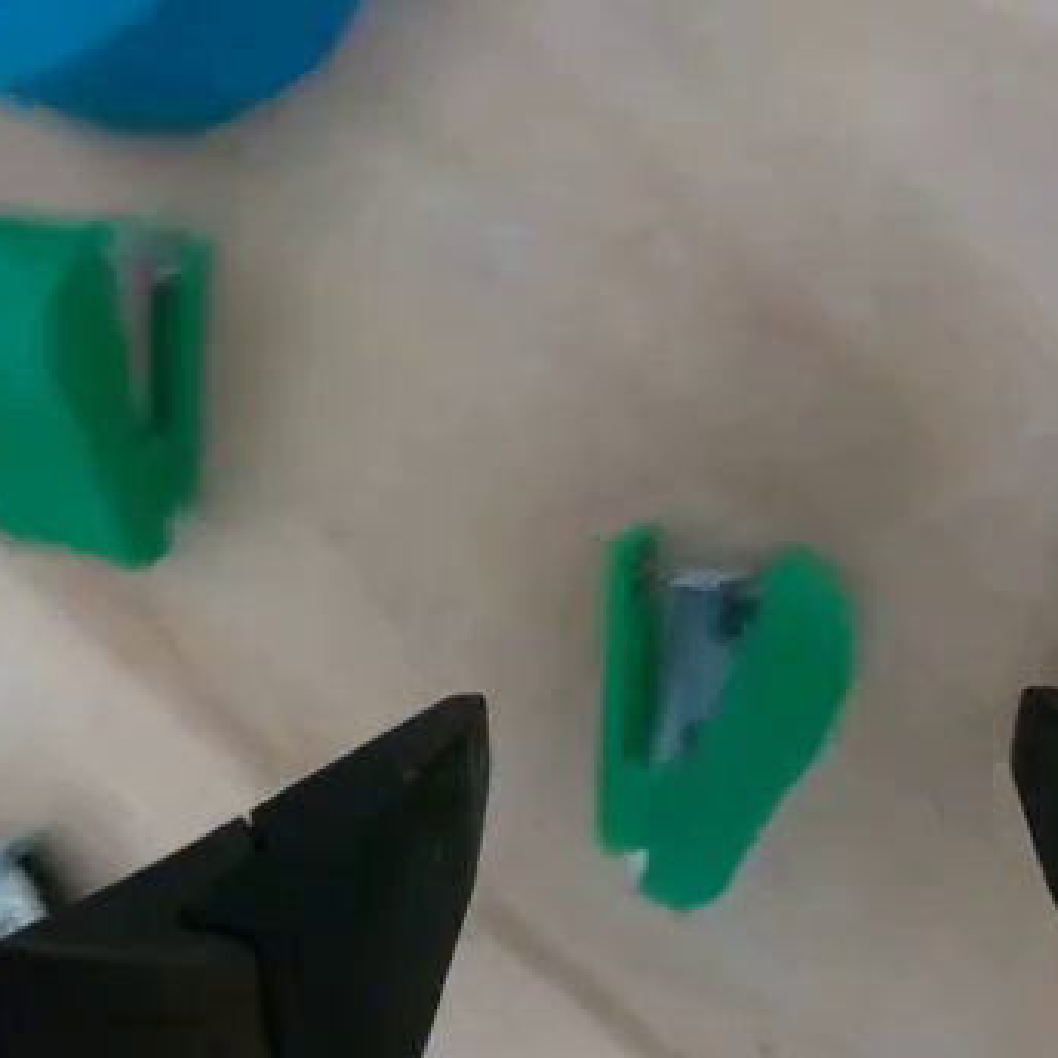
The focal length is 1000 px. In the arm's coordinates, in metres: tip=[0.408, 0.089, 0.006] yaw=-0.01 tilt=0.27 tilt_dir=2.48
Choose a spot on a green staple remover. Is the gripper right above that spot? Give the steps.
Green staple remover: pixel (724, 715)
Spot straight below the gripper: (748, 730)
Offset right in the image ≈ -0.003 m
Offset up in the image ≈ 0.002 m
Image right, in the arm's axes = (cos(yaw), sin(yaw)) = (cos(-0.01), sin(-0.01)) = (1.000, -0.010)
Image up, in the arm's axes = (-sin(yaw), cos(yaw)) = (0.010, 1.000)
Move = offset right * image right + offset up * image up = -0.003 * (1.000, -0.010) + 0.002 * (0.010, 1.000) = (-0.003, 0.002) m
Target = tip + move = (0.408, 0.089) + (-0.003, 0.002) = (0.405, 0.091) m
Distance to move = sqrt((-0.003)^2 + 0.002^2) = 0.004 m
Lined up (within 0.02 m)? 0.004 < 0.02, so yes
